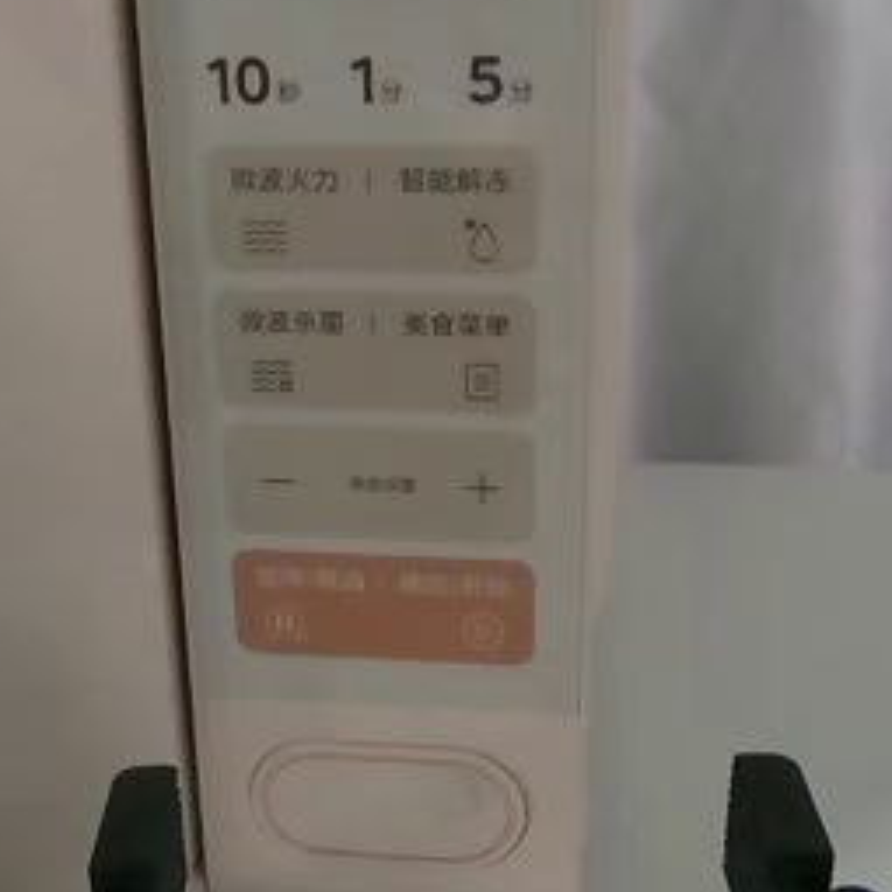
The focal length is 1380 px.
How far apart, point to point, are the orange key located at (x=386, y=610) and the wide pill-shaped button located at (x=386, y=802) (millimeters)? Answer in JSON. Answer: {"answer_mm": 46}
What's the span of the orange key along its longest direction (millimeters)? Answer in JSON. Answer: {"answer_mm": 59}
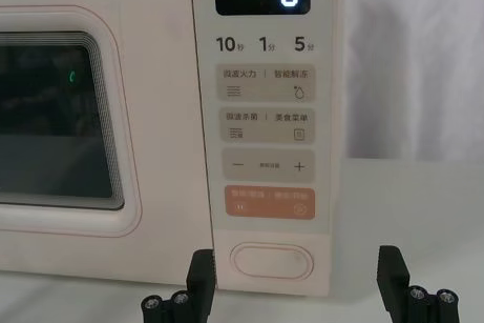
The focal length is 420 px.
How far apart, point to point, are the button located at (x=271, y=260) and the orange key located at (x=269, y=202) (millimeters)? Answer in JSON. Answer: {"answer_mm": 46}
What's the span of the button along its longest direction (millimeters)? Answer in JSON. Answer: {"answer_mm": 56}
